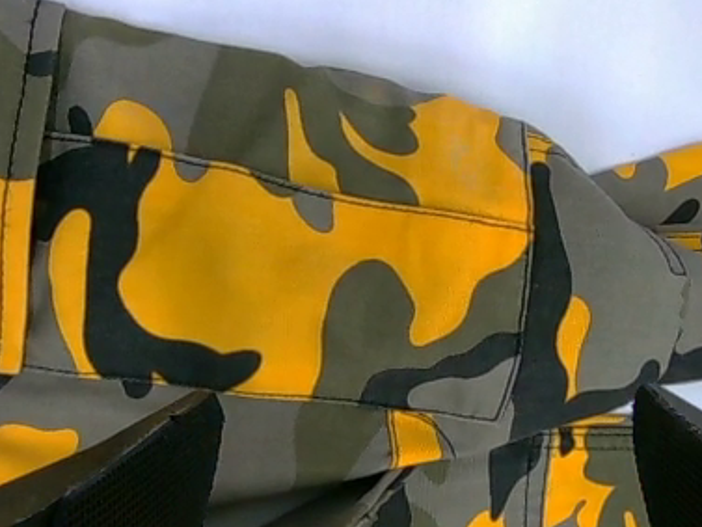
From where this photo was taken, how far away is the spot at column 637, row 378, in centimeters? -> 25.2 cm
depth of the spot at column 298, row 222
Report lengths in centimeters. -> 24.1 cm
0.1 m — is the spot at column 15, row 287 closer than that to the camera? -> no
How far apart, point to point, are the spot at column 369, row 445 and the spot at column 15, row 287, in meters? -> 0.121 m
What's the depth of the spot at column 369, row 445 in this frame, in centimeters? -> 24.6 cm
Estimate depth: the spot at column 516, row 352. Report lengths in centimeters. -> 24.3 cm
